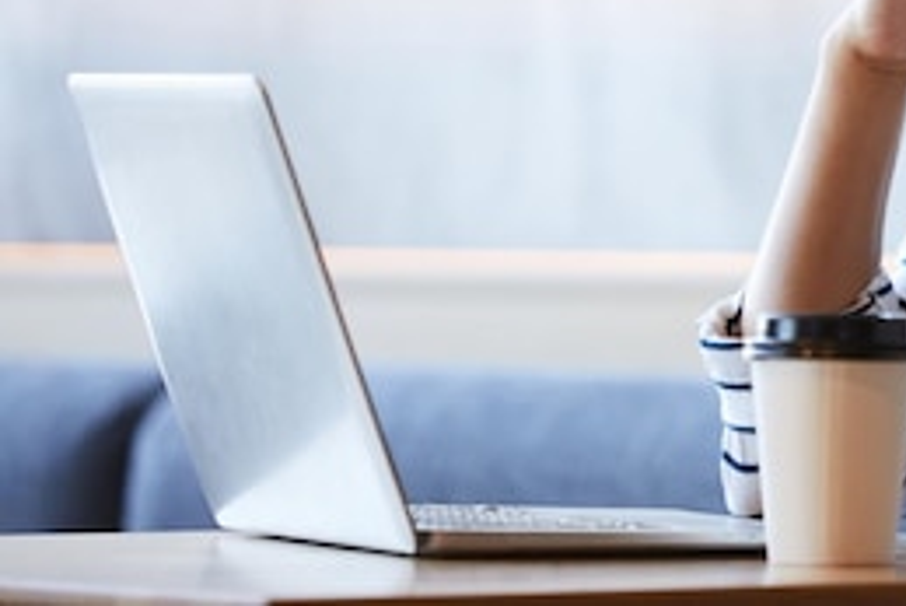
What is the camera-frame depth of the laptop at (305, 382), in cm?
284.3
